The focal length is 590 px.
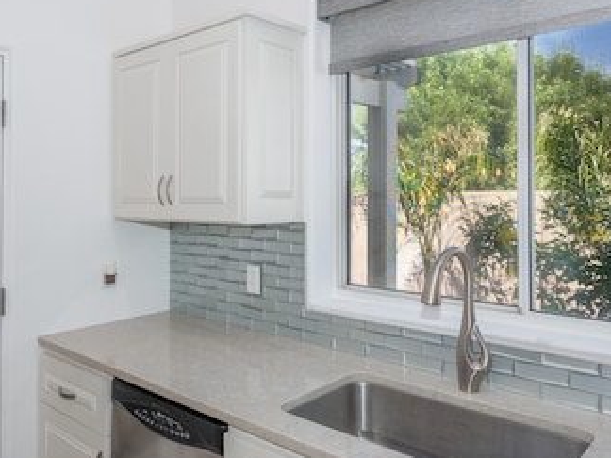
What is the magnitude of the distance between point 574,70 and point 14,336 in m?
2.28

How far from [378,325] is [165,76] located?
1.30 m

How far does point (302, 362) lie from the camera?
2.15 m

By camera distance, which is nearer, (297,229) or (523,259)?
(523,259)

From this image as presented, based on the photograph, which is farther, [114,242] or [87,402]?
[114,242]

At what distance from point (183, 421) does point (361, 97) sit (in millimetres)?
1356

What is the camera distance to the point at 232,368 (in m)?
2.06

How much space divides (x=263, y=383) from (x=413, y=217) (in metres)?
0.83

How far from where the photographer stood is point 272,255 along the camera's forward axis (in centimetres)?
250

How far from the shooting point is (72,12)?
2481 mm

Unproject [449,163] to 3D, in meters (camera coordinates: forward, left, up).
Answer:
(2.13, -0.52, 0.24)

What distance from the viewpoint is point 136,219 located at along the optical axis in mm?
2591

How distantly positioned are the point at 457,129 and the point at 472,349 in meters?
0.76

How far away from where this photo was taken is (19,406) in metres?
2.45

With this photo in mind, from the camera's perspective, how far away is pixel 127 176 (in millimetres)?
2590

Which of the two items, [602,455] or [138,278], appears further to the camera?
[138,278]

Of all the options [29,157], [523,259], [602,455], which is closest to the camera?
[602,455]

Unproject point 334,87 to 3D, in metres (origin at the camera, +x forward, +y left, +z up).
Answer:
(2.34, -0.12, 0.58)

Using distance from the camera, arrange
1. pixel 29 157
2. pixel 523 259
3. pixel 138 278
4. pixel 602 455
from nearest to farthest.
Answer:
pixel 602 455
pixel 523 259
pixel 29 157
pixel 138 278

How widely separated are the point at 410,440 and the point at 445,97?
3.82 feet

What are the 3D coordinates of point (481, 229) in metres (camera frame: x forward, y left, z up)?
(2.05, -0.61, 0.01)

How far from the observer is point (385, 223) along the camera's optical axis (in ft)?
7.66

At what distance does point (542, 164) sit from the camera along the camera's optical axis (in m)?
1.87
